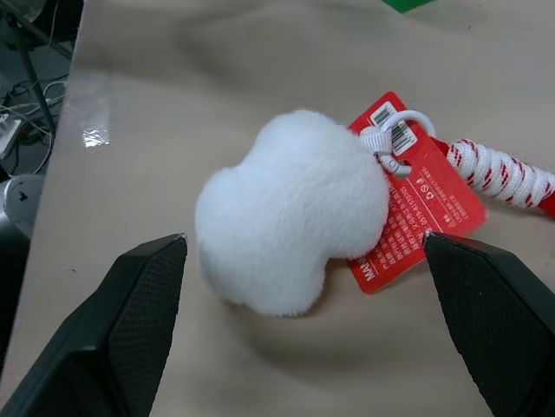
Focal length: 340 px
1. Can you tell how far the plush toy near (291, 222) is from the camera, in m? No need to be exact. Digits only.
0.10
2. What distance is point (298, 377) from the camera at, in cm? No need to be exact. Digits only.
11
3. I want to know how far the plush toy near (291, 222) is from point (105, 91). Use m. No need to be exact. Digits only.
0.16
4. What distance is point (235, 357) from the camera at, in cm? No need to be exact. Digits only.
11
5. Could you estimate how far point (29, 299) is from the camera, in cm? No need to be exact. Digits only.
13
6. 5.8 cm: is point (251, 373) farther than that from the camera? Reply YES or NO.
YES.
